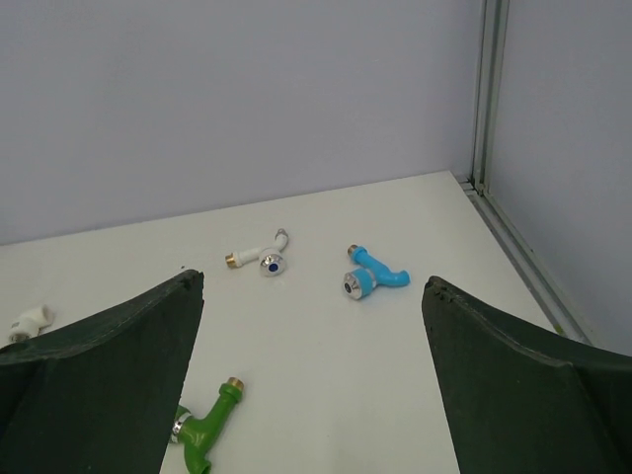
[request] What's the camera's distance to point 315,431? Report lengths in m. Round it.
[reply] about 0.41 m
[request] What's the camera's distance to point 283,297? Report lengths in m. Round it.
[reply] about 0.57 m
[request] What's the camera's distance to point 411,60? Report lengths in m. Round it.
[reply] about 0.65 m
